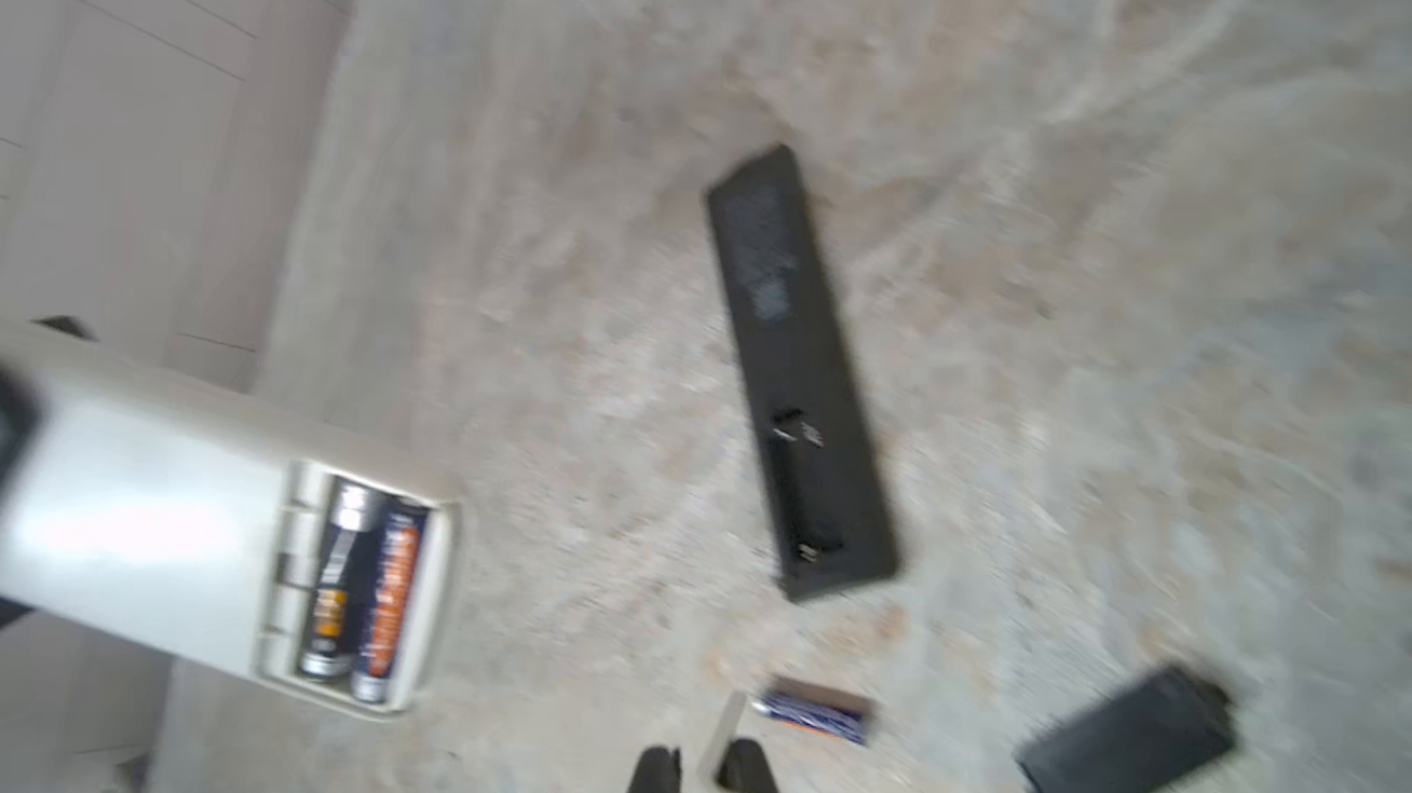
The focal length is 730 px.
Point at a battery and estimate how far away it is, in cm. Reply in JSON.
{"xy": [401, 519], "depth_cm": 14.1}
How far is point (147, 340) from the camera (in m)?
0.61
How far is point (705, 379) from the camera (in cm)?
32.8
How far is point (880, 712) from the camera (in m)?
0.25
